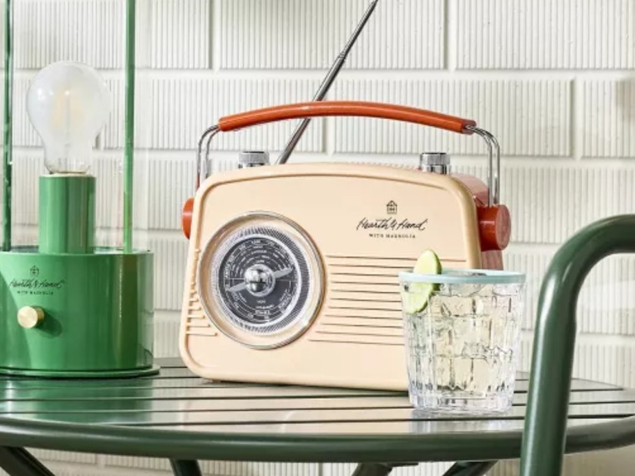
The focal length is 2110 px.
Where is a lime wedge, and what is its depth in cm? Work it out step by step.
Position in the image: (421, 288)
Opposite edges: (410, 313), (433, 251)
Span in the image = √((433 - 410)² + (313 - 251)²) = 66 px
Physical span ≈ 4.5 cm
Distance = focal length · physical span / span in the image = 2110 · 4.5 / 66 = 143.9 cm
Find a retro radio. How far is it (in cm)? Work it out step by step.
Position in the image: (324, 254)
Opposite edges: (179, 335), (497, 159)
Span in the image = √((497 - 179)² + (335 - 159)²) = 363 px
Physical span ≈ 27.0 cm
Distance = focal length · physical span / span in the image = 2110 · 27.0 / 363 = 156.9 cm
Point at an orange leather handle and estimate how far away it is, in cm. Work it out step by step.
Position in the image: (344, 111)
Opposite edges: (223, 117), (475, 124)
Span in the image = √((475 - 223)² + (124 - 117)²) = 252 px
Physical span ≈ 19.3 cm
Distance = focal length · physical span / span in the image = 2110 · 19.3 / 252 = 161.6 cm
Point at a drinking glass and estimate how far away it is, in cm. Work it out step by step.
Position in the image: (462, 339)
Opposite edges: (459, 411), (465, 269)
Span in the image = √((465 - 459)² + (411 - 269)²) = 142 px
Physical span ≈ 9.6 cm
Distance = focal length · physical span / span in the image = 2110 · 9.6 / 142 = 142.6 cm
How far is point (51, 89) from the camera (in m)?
1.630
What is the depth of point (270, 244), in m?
1.578
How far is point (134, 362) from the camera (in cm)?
162.3
